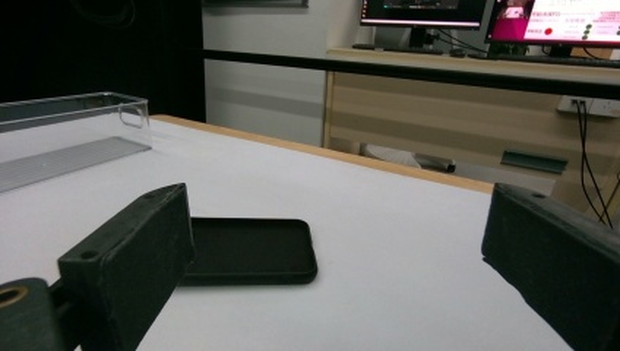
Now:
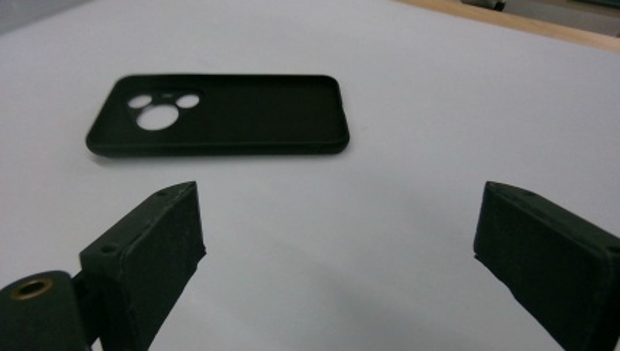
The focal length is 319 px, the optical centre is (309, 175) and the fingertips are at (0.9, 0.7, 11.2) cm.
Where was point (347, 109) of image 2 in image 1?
[316, 247]
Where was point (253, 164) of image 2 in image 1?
[233, 293]
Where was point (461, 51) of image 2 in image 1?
[410, 201]
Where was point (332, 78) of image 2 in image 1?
[303, 221]
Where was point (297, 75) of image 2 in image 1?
[274, 219]
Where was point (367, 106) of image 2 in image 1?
[333, 244]
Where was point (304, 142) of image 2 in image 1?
[278, 273]
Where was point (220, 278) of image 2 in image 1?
out of view
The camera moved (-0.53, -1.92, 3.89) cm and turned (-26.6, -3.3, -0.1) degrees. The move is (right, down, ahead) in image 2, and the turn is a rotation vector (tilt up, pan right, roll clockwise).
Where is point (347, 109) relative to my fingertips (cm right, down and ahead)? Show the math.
Match in image 1: (316, 247)
Lens distortion: small
With the camera's turn undone = (316, 247) rotated by (26.6, 3.3, 0.1) degrees = (335, 96)
Parallax in y = 96 − 109 = -13 px
Pixels from centre = 96 − 175 = -79 px
Depth = (focal length × move down − pixels from centre × move ahead) ÷ parallax = (319 × (-1.92) − (-79) × 3.89) ÷ (-13) = (-612.48 − (-307.31)) ÷ (-13) = -305.17 ÷ (-13) = 23.5 cm
Right of the camera = (x − centre x) × depth ÷ focal length = (347 − 309) × 23.5 ÷ 319 = 2.8 cm
Down from the camera = (y − centre y) × depth ÷ focal length = (109 − 175) × 23.5 ÷ 319 = -4.9 cm
From the fingertips = (right, down, depth) − fingertips = (2.8, -4.9, 23.5) − (0.9, 0.7, 11.2) = (1.9, -5.6, 12.3) cm
If I closed now, would that point be between the fingertips? no
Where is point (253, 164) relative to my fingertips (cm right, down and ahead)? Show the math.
Match in image 1: (233, 293)
Lens distortion: small
With the camera's turn undone = (233, 293) rotated by (26.6, 3.3, 0.1) degrees = (256, 139)
Parallax in y = 139 − 164 = -25 px
Pixels from centre = 139 − 175 = -36 px
Depth = (focal length × move down − pixels from centre × move ahead) ÷ parallax = (319 × (-1.92) − (-36) × 3.89) ÷ (-25) = (-612.48 − (-140.04)) ÷ (-25) = -472.44 ÷ (-25) = 18.9 cm
Right of the camera = (x − centre x) × depth ÷ focal length = (253 − 309) × 18.9 ÷ 319 = -3.3 cm
Down from the camera = (y − centre y) × depth ÷ focal length = (164 − 175) × 18.9 ÷ 319 = -0.7 cm
From the fingertips = (right, down, depth) − fingertips = (-3.3, -0.7, 18.9) − (0.9, 0.7, 11.2) = (-4.2, -1.4, 7.7) cm
If I closed now, would that point be between the fingertips? no
